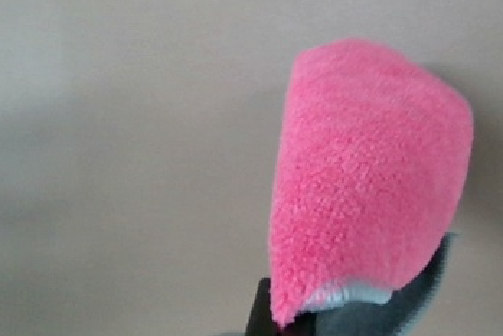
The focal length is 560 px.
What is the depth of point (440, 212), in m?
0.180
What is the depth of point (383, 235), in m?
0.157
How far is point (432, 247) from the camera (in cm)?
17.4
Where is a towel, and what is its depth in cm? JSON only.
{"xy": [368, 175], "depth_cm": 16.7}
